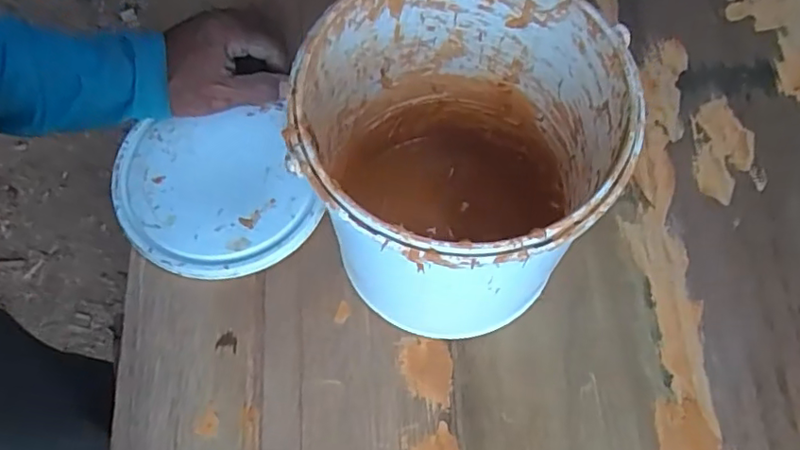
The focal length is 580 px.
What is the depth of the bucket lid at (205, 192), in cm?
47.2
